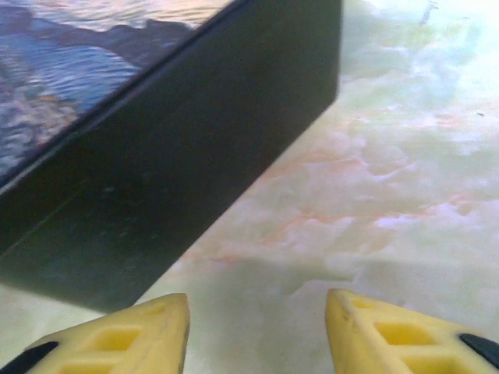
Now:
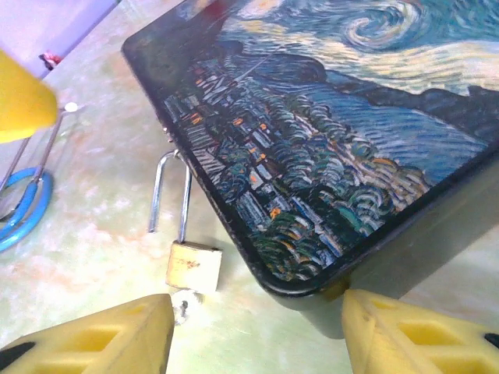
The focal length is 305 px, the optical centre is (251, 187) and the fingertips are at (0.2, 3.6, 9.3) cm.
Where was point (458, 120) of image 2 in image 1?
[126, 50]
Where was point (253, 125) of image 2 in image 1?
out of view
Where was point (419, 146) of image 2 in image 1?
[84, 78]
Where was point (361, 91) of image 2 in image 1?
[56, 35]
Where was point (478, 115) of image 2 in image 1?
[143, 44]
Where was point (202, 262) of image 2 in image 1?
out of view
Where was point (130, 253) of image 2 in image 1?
out of view
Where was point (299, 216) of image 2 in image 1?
out of view
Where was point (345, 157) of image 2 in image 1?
[16, 99]
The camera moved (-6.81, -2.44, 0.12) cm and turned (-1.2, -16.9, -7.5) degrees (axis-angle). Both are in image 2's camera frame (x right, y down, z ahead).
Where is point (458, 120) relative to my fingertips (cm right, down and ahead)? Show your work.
Match in image 1: (126, 50)
Lens distortion: small
With the camera's turn undone = (126, 50) rotated by (1.2, 16.9, 7.5) degrees = (239, 43)
Parallax in x = 239 − 458 = -219 px
Pixels from centre = 239 − 251 = -12 px
Depth = (focal length × move right − pixels from centre × move ahead) ÷ parallax = (305 × (-6.81) − (-12) × 0.12) ÷ (-219) = (-2077.05 − (-1.44)) ÷ (-219) = -2075.61 ÷ (-219) = 9.5 cm
Right of the camera ≈ 6.6 cm
Down from the camera ≈ -2.1 cm
From the fingertips = (right, down, depth) − fingertips = (6.6, -2.1, 9.5) − (0.2, 3.6, 9.3) = (6.4, -5.7, 0.2) cm
Between the fingers? no
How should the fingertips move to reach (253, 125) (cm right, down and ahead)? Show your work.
Match in image 1: out of view, so can't triangulate
Depth by eye ≈ 12.6 cm
Right of the camera = (x − centre x) × depth ÷ focal length = (253 − 251) × 12.6 ÷ 305 = 0.1 cm
Down from the camera = (y − centre y) × depth ÷ focal length = (125 − 187) × 12.6 ÷ 305 = -2.6 cm
From the fingertips = (right, down, depth) − fingertips = (0.1, -2.6, 12.6) − (0.2, 3.6, 9.3) = (-0.1, -6.2, 3.3) cm
Between the fingers? no
